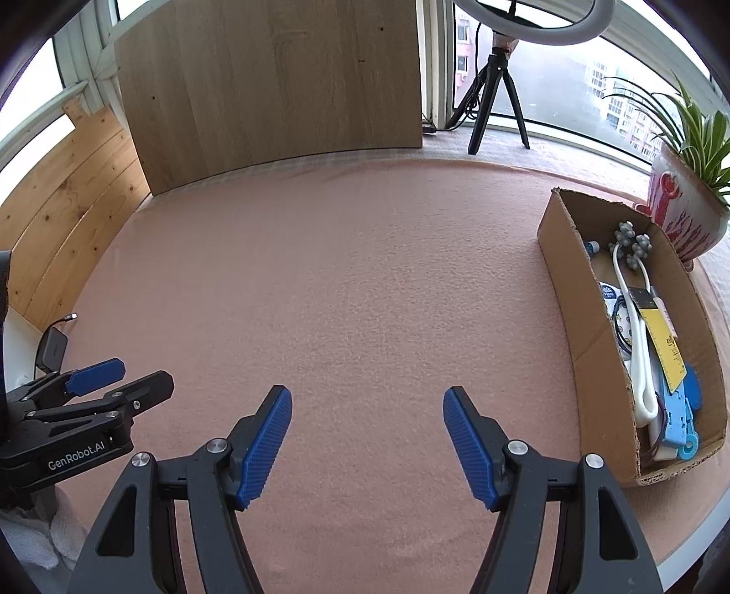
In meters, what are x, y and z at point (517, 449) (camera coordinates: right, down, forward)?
(0.046, 0.040, 0.070)

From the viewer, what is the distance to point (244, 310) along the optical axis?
236 millimetres

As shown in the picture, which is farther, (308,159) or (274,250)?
(308,159)

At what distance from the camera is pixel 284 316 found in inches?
9.00

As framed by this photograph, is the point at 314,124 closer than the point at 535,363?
No

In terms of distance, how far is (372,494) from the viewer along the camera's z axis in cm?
15.1

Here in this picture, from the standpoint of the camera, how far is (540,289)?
0.714 feet

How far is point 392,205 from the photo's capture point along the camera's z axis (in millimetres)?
292

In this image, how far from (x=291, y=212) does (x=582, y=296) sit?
30.5 centimetres

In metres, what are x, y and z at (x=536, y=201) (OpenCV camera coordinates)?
(0.214, -0.146, 0.286)

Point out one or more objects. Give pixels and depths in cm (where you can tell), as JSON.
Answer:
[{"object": "white massager", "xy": [639, 338]}, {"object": "yellow ruler", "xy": [662, 343]}, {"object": "potted plant", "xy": [685, 206]}, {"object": "cardboard box", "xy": [575, 293], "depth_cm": 17.4}]

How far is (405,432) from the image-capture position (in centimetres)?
17.1

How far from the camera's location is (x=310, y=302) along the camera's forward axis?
0.233 m

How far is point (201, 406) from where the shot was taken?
0.191m

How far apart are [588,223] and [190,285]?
1.417 feet

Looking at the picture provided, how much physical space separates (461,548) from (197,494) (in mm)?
159

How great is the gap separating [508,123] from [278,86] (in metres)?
0.434

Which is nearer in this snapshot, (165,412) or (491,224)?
(165,412)
